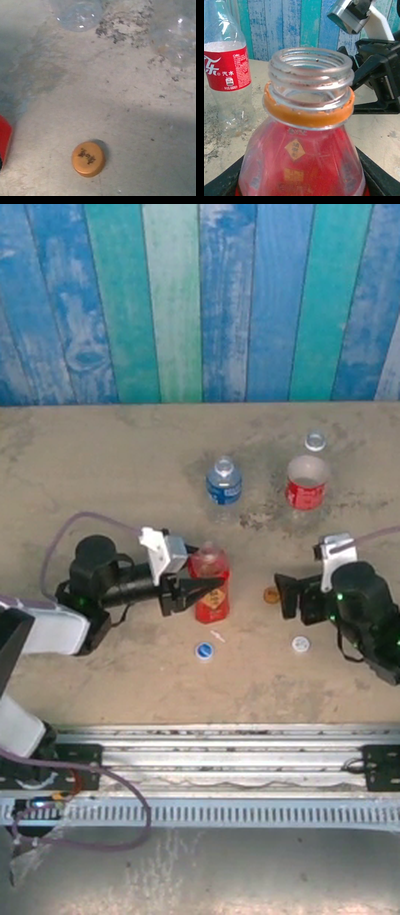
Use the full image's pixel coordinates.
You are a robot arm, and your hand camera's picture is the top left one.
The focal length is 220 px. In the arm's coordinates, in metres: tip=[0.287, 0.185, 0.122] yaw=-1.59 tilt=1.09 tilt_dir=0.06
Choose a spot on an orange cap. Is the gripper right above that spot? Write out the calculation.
Orange cap: pixel (88, 159)
Going straight down, the gripper lands at: (130, 189)
Gap right in the picture ≈ -0.034 m
Gap up in the picture ≈ 0.024 m
Picture right, in the arm's axes = (cos(yaw), sin(yaw)) = (cos(-1.59), sin(-1.59)) = (-0.019, -1.000)
Picture up, in the arm's axes = (-sin(yaw), cos(yaw)) = (1.000, -0.019)
Move = gap right · picture right + gap up · picture up = -0.034 · (-0.019, -1.000) + 0.024 · (1.000, -0.019) = (0.025, 0.034) m
Goal = tip + move = (0.287, 0.185) + (0.025, 0.034) = (0.312, 0.219) m
Distance to move = √(0.025² + 0.034²) = 0.042 m
Lined up (within 0.02 m)? 0.042 ≥ 0.02, so no
